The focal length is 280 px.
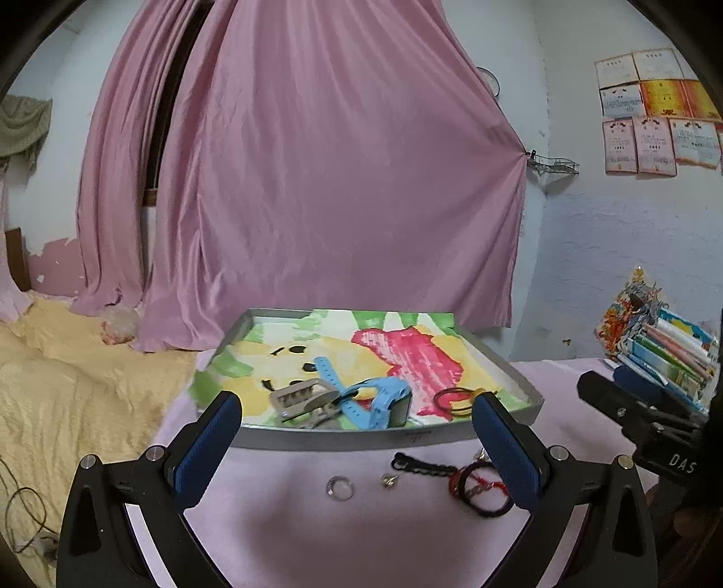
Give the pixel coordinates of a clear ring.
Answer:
(340, 489)

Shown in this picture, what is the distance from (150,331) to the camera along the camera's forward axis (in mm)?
743

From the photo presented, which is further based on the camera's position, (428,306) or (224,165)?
(428,306)

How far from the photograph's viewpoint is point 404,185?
0.99 meters

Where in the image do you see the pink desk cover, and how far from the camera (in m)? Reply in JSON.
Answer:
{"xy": [316, 534], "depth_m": 0.138}

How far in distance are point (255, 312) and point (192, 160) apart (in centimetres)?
83.1

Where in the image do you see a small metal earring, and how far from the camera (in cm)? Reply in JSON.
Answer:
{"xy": [387, 481], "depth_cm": 18.5}

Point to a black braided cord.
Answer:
[420, 466]

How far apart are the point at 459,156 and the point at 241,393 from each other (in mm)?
1160

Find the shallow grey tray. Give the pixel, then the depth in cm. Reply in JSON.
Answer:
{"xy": [492, 362], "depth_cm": 35.6}

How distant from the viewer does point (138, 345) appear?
73.2cm

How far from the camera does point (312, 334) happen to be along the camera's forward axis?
40.4 cm

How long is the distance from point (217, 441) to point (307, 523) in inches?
4.53

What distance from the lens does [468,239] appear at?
3.538ft

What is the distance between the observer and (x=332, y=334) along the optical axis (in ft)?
1.35

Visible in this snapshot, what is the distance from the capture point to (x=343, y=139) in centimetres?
90.4

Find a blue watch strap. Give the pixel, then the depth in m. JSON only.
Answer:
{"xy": [362, 398], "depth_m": 0.286}

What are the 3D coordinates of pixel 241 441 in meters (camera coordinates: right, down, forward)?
(-0.092, 0.100, 0.192)

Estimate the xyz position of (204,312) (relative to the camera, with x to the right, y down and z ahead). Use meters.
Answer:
(-0.463, -0.009, 0.750)

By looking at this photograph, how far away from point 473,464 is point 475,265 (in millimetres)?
1046

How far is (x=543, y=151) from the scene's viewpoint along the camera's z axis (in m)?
1.05

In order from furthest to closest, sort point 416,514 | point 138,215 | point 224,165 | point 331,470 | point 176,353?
point 138,215
point 224,165
point 176,353
point 331,470
point 416,514

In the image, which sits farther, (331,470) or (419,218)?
(419,218)
